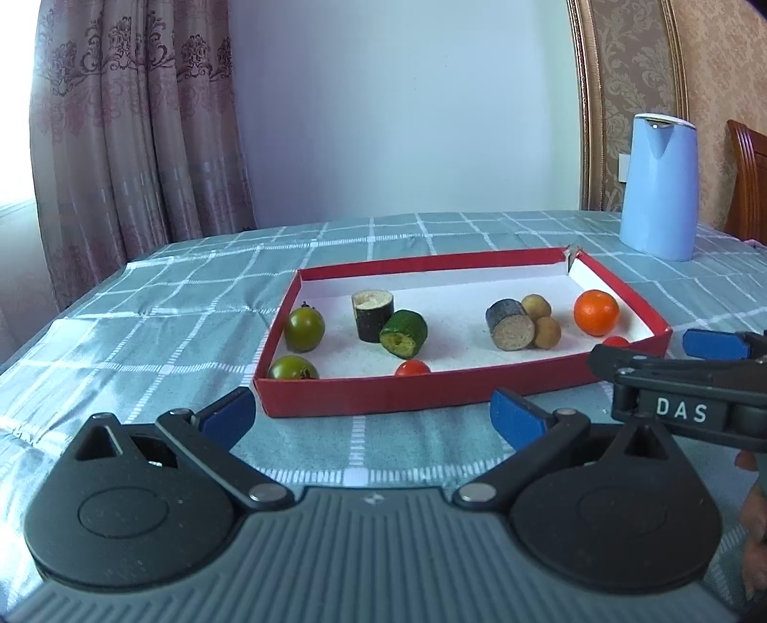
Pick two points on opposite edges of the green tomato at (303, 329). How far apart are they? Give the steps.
Physical size ≈ 3.1 cm
Edges: (287, 320), (321, 339)
Size in pixels = √((321 − 287)² + (339 − 320)²) = 39 px
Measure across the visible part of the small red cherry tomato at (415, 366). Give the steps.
Physical size ≈ 2.1 cm
Edges: (396, 369), (427, 365)
Size in pixels = √((427 − 396)² + (369 − 365)²) = 31 px
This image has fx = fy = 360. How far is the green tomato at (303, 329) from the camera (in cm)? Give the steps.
Distance = focal length × physical size / size in pixels = 360 × 3.1 / 39 = 28.6 cm
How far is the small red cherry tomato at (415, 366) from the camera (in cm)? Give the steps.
Distance = focal length × physical size / size in pixels = 360 × 2.1 / 31 = 24.4 cm
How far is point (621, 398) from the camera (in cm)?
11.9
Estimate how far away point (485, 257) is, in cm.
37.8
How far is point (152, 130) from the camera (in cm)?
85.0
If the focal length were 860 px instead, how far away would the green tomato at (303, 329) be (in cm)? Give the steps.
Distance = focal length × physical size / size in pixels = 860 × 3.1 / 39 = 68.4 cm
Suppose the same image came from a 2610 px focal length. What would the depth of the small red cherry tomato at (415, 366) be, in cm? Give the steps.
Distance = focal length × physical size / size in pixels = 2610 × 2.1 / 31 = 176.8 cm
